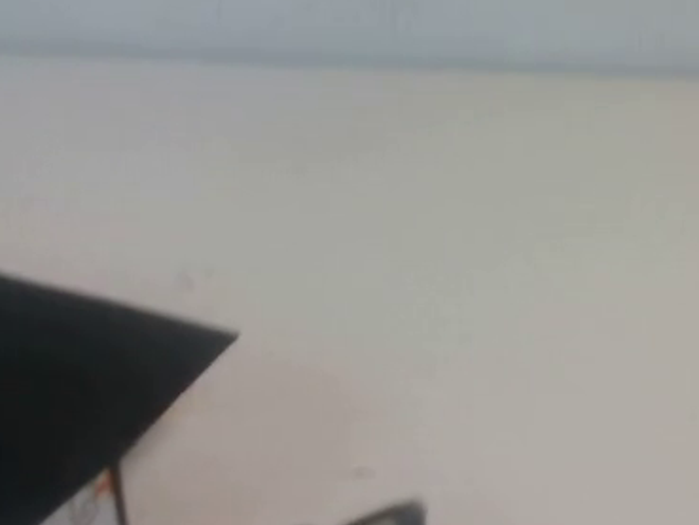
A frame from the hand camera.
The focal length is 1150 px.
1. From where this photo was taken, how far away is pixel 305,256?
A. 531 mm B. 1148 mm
A
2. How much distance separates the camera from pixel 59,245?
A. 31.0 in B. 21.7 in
B
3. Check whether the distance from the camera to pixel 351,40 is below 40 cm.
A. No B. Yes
A
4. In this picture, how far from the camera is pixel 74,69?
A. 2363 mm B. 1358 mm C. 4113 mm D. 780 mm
D
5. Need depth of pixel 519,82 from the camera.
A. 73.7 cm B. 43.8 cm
A
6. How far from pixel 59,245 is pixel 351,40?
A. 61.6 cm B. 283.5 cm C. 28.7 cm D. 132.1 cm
C
